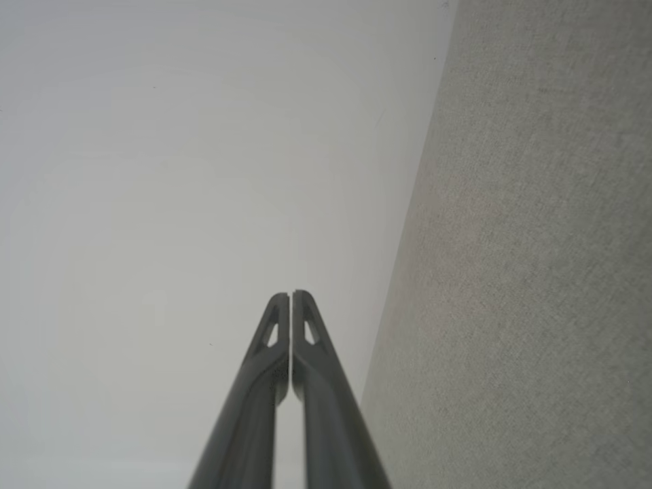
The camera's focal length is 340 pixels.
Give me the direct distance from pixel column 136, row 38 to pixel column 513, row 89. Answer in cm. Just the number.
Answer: 39.5
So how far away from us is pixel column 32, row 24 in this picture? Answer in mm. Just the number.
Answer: 345
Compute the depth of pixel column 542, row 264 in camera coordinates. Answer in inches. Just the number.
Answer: 7.6
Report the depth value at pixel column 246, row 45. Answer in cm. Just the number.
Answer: 38.8
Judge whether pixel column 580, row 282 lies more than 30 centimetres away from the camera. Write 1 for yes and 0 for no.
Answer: 0
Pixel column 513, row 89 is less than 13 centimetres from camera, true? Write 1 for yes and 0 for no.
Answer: 0
